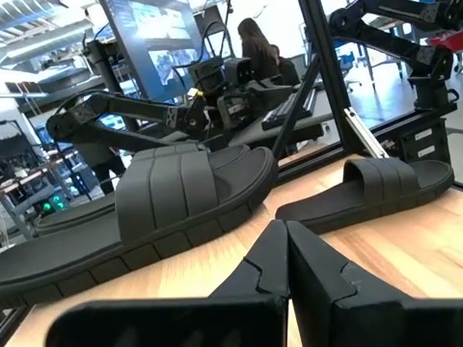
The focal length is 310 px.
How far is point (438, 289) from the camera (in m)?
0.305
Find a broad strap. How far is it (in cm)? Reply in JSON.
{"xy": [387, 176], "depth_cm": 43.7}
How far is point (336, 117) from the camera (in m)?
0.703
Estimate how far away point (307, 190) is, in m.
0.627
